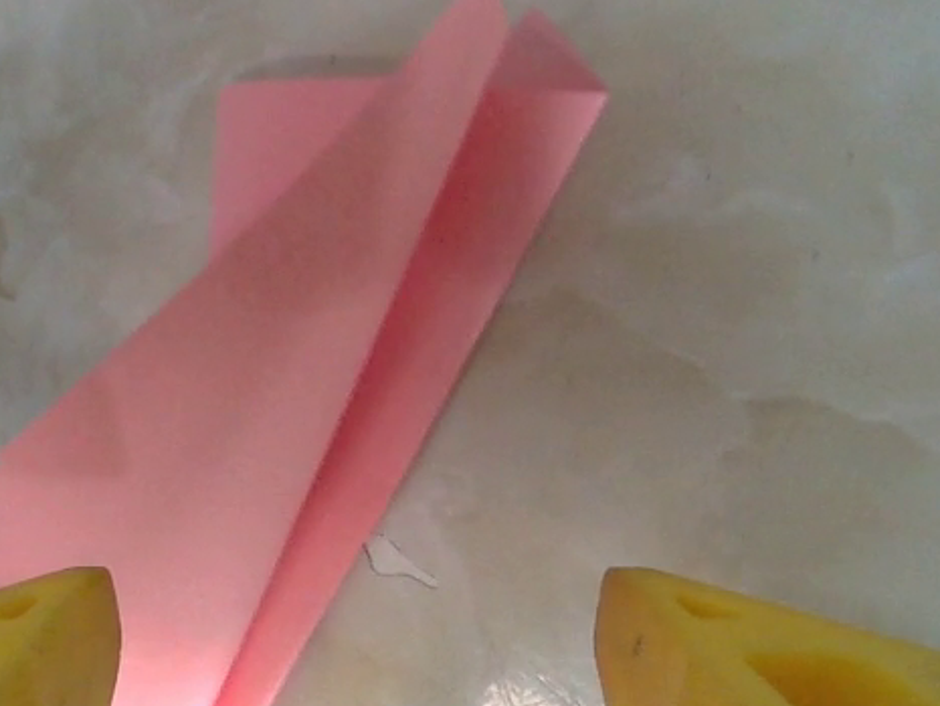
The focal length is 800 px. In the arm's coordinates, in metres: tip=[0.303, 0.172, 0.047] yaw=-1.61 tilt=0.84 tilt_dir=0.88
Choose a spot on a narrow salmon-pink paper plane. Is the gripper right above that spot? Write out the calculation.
Narrow salmon-pink paper plane: at (225, 462)
Going straight down, the gripper lands at: (517, 543)
Error right in the picture ≈ -0.063 m
Error up in the picture ≈ 0.006 m
Picture right, in the arm's axes = (cos(yaw), sin(yaw)) = (cos(-1.61), sin(-1.61)) = (-0.039, -0.999)
Picture up, in the arm's axes = (-sin(yaw), cos(yaw)) = (0.999, -0.039)
Move = error right × picture right + error up × picture up = -0.063 × (-0.039, -0.999) + 0.006 × (0.999, -0.039) = (0.008, 0.063) m
New position = tip + move = (0.303, 0.172) + (0.008, 0.063) = (0.311, 0.235) m
Distance to move = √(0.008² + 0.063²) = 0.064 m
Lined up (within 0.02 m)? 0.064 ≥ 0.02, so no
